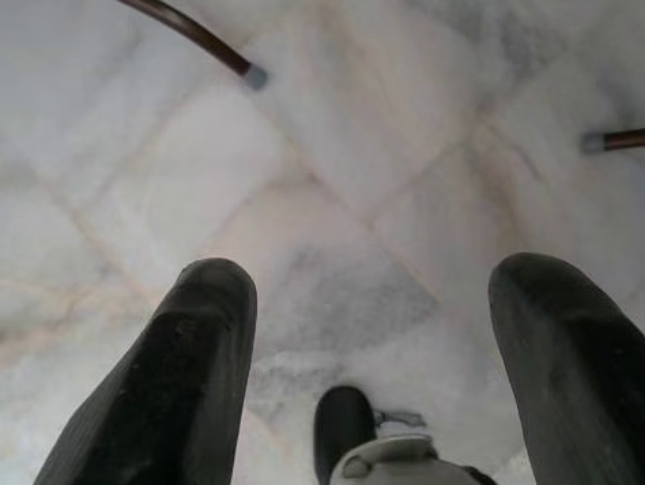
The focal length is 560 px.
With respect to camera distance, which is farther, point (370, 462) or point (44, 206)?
point (44, 206)

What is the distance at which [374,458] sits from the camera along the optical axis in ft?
1.140

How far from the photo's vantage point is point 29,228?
686mm

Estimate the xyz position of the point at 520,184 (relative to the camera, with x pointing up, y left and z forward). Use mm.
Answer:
(73, -250, 695)

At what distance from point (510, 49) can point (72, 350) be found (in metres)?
0.669

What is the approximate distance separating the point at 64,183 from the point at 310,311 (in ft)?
1.123

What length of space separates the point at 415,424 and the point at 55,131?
570 millimetres

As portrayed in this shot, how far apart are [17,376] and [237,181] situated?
0.345 meters

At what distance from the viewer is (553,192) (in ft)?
2.277

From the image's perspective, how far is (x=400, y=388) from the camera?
65.1 centimetres

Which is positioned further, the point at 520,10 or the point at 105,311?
the point at 520,10

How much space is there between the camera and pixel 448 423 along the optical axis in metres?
0.643

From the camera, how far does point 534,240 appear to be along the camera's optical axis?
0.682m

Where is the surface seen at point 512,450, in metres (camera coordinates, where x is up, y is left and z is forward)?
(-0.243, -0.222, 0.637)

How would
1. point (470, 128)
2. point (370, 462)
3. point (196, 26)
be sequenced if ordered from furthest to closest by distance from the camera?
point (470, 128) → point (196, 26) → point (370, 462)

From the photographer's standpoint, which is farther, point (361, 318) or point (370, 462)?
point (361, 318)

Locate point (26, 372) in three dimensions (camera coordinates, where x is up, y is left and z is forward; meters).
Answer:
(-0.153, 0.347, 0.657)

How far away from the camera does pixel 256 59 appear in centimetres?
72.4

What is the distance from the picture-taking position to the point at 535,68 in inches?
28.80

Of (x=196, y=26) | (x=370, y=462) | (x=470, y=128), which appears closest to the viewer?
(x=370, y=462)

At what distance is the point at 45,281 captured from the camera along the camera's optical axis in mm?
675

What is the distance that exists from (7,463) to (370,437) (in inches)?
16.44

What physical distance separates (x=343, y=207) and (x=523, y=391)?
599 millimetres
